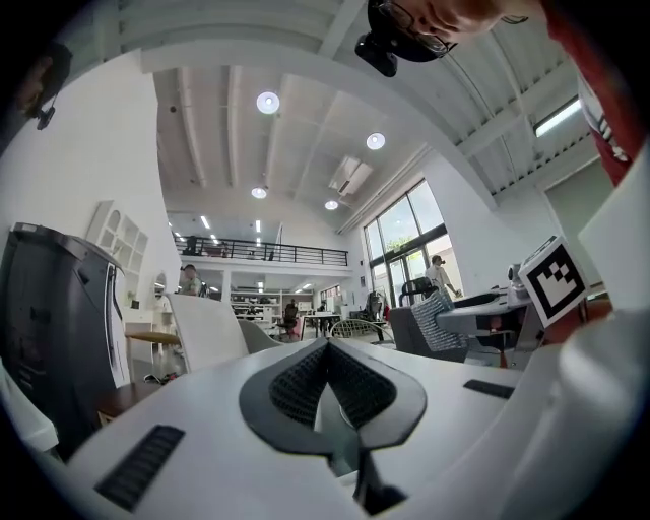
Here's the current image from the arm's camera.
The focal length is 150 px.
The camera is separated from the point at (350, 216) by 5.682 m.
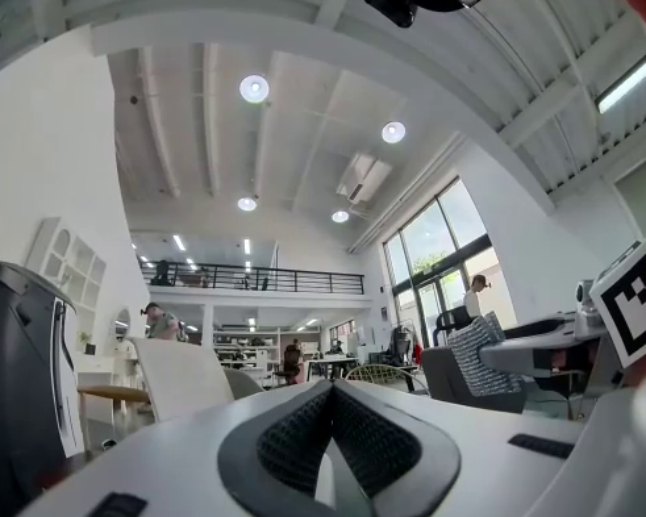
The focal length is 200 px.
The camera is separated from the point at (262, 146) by 4.077 m.
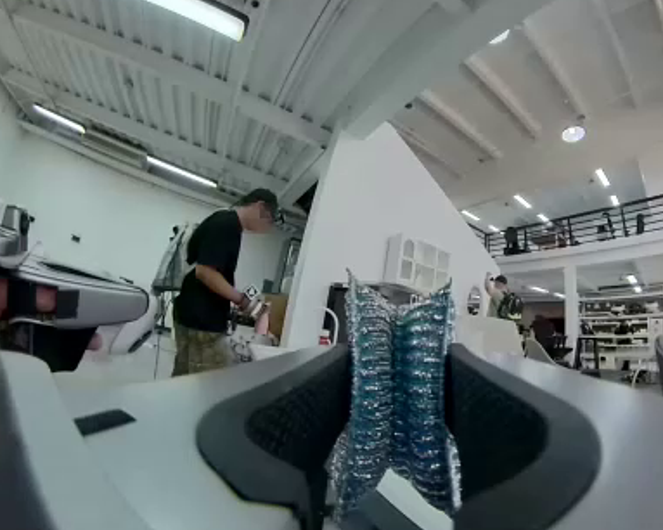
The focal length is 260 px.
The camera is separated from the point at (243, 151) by 3.419 m.
